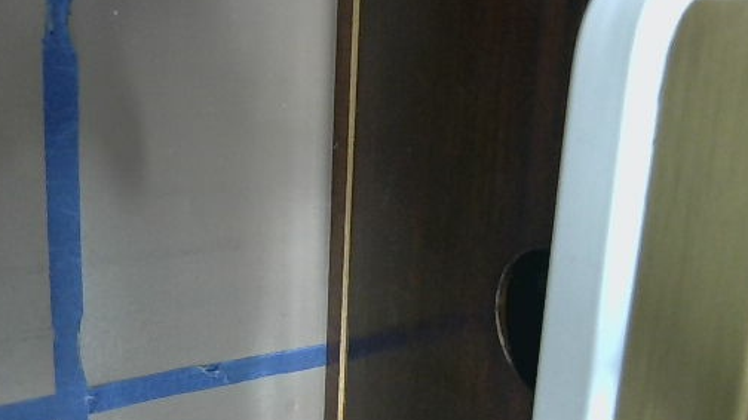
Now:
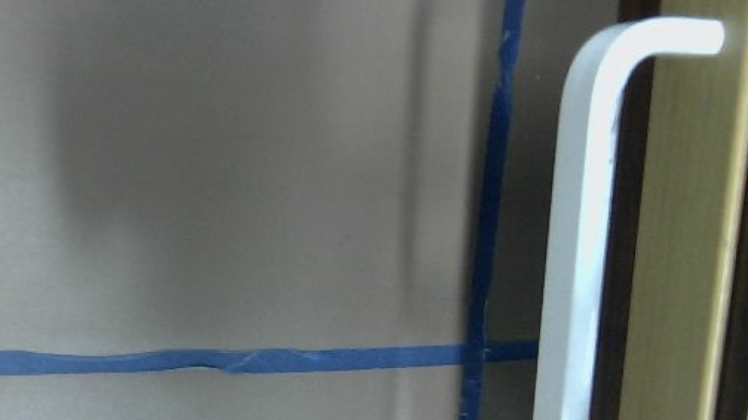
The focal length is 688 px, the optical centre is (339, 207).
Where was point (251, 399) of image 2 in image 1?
out of view
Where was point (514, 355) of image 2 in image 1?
[138, 395]
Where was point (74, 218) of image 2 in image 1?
out of view
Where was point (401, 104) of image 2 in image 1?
out of view
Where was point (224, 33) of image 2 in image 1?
out of view
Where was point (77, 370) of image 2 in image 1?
out of view
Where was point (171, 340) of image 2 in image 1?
out of view
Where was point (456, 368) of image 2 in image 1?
out of view
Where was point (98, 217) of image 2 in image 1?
out of view
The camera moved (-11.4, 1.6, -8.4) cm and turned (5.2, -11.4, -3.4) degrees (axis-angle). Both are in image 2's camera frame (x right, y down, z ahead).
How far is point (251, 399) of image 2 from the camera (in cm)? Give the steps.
Match in image 1: out of view, so can't triangulate
Depth by eye ≈ 29.9 cm
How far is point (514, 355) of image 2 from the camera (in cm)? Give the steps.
Match in image 1: (138, 395)
Lens distortion: small
Without the rotation = (138, 395) rotated by (-5.2, 11.4, 3.4) degrees = (264, 447)
Disparity in x = 264 - 514 = -250 px
Pixels from centre = 264 - 339 = -75 px
Depth = (focal length * move right - pixels from centre * move ahead) / disparity = (688 * (-11.4) - (-75) * (-8.4)) / (-250) = (-7843.2 - 630) / (-250) = -8473.2 / (-250) = 33.9 cm
